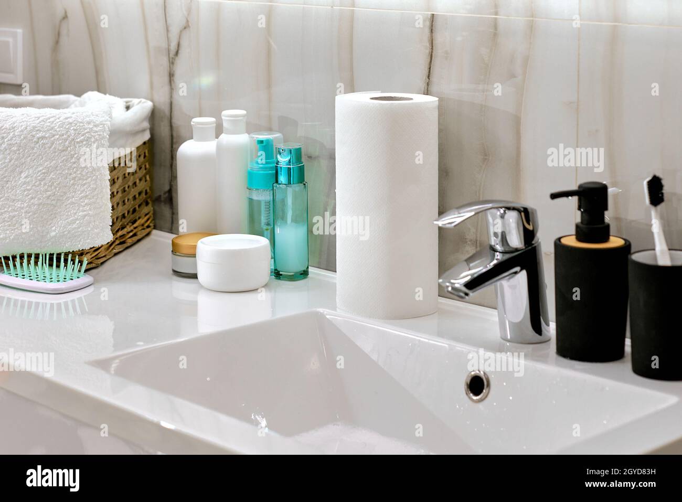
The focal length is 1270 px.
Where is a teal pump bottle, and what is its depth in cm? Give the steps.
Pixel: (261, 184)
Edges: (263, 132), (270, 271)
Size in the image = √((270 − 263)² + (271 − 132)²) = 139 px
Real size ≈ 15.8 cm
Depth = focal length × real size / size in the image = 1270 × 15.8 / 139 = 144.4 cm
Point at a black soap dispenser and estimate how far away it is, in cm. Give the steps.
Pixel: (590, 282)
Edges: (589, 181), (592, 361)
Size in the image = √((592 − 589)² + (361 − 181)²) = 180 px
Real size ≈ 16.3 cm
Depth = focal length × real size / size in the image = 1270 × 16.3 / 180 = 115.0 cm
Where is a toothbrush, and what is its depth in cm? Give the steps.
Pixel: (655, 220)
Edges: (651, 177), (663, 265)
Size in the image = √((663 − 651)² + (265 − 177)²) = 89 px
Real size ≈ 7.7 cm
Depth = focal length × real size / size in the image = 1270 × 7.7 / 89 = 109.9 cm
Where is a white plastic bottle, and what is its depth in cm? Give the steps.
Pixel: (232, 172)
Edges: (231, 233), (234, 109)
Size in the image = √((234 − 231)² + (233 − 109)²) = 124 px
Real size ≈ 14.2 cm
Depth = focal length × real size / size in the image = 1270 × 14.2 / 124 = 145.4 cm
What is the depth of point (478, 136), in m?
1.286
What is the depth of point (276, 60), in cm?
144.6
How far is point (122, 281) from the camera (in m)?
1.451
